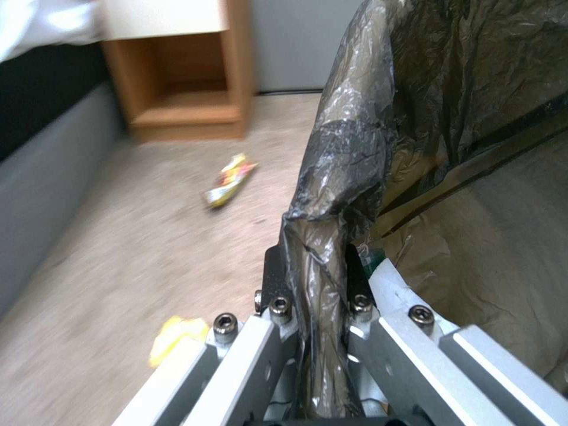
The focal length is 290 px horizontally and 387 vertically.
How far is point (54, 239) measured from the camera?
547 millimetres

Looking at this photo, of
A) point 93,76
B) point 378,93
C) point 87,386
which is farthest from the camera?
point 93,76

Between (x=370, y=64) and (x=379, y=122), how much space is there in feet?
0.07

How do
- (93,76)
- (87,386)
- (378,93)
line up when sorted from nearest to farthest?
1. (378,93)
2. (87,386)
3. (93,76)

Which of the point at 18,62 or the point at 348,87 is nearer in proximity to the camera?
the point at 348,87

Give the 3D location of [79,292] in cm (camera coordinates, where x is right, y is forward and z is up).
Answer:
(-37.1, 52.3, -10.6)

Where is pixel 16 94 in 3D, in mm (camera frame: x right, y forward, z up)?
(-441, 476, 149)

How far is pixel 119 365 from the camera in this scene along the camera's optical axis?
1.455 feet

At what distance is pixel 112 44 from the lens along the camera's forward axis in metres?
0.68

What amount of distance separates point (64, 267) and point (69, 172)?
0.457ft

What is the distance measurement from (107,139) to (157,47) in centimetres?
29.6

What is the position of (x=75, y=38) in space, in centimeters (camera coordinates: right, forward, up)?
(-41.7, 57.7, 26.5)

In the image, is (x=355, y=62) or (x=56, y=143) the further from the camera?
(x=56, y=143)

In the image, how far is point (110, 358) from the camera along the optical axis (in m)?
0.45

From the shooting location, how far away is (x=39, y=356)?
0.44m

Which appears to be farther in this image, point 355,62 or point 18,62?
point 18,62

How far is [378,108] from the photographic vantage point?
123 mm

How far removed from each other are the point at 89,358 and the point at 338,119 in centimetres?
50.0

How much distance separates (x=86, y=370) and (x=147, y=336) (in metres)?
0.09

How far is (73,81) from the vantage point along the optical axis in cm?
58.7

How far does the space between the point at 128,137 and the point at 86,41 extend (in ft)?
0.66

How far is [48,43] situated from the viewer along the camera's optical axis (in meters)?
0.52

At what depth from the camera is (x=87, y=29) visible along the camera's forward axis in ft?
1.97
